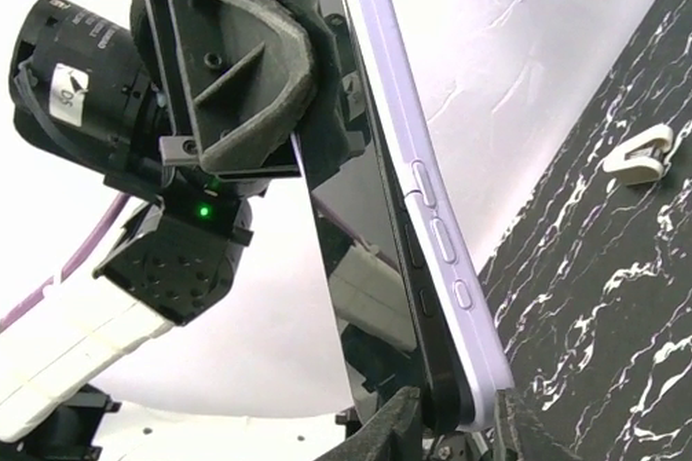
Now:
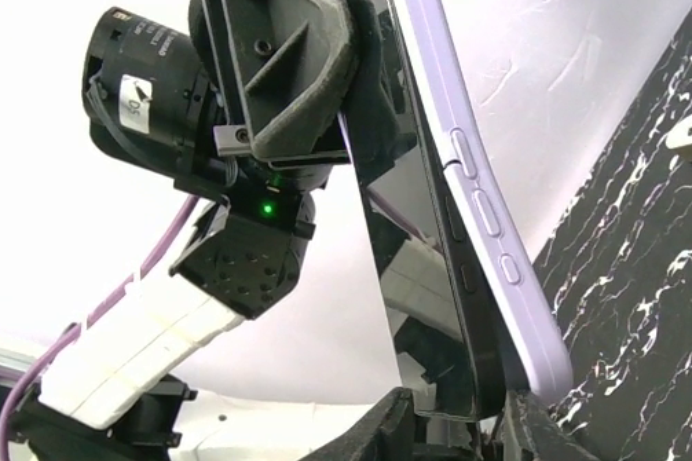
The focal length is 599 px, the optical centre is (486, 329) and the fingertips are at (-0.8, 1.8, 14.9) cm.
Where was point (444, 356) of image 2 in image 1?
[382, 364]
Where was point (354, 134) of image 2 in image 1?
[305, 150]
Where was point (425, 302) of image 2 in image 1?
[368, 309]
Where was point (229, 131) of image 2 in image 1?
[176, 142]
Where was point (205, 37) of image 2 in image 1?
[149, 40]
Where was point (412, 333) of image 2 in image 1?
[351, 341]
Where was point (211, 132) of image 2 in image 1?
[153, 137]
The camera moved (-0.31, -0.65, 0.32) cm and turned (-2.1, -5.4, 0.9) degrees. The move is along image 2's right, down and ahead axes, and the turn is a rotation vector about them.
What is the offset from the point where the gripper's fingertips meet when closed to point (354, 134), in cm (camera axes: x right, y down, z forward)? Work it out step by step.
Match in image 1: (305, 150)
Lens distortion: small
Corrected for the turn = (305, 150) rotated by (2.1, 5.4, -0.9) degrees = (360, 133)
Disparity in x = 360 - 354 = 6 px, too small to triangulate
Depth by eye ~ 19.1 cm
Right of the camera = (x - centre x) * depth / focal length = (354 - 486) * 19.1 / 599 = -4.2 cm
Down from the camera = (y - centre y) * depth / focal length = (134 - 329) * 19.1 / 599 = -6.2 cm
Offset = (right, down, depth) - fingertips = (-4.2, -6.2, 19.1) - (-0.8, 1.8, 14.9) = (-3.4, -8.0, 4.2) cm
Would closing now pinch that exact spot? no
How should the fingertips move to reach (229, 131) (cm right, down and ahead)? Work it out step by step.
Match in image 1: (176, 142)
Lens distortion: small
Corrected for the turn = (176, 142) rotated by (2.1, 5.4, -0.9) degrees = (238, 131)
Disparity in x = 238 - 229 = 9 px, too small to triangulate
Depth by eye ~ 22.6 cm
Right of the camera = (x - centre x) * depth / focal length = (229 - 486) * 22.6 / 599 = -9.7 cm
Down from the camera = (y - centre y) * depth / focal length = (131 - 329) * 22.6 / 599 = -7.5 cm
Offset = (right, down, depth) - fingertips = (-9.7, -7.5, 22.6) - (-0.8, 1.8, 14.9) = (-8.9, -9.3, 7.7) cm
Would closing now pinch that exact spot? no
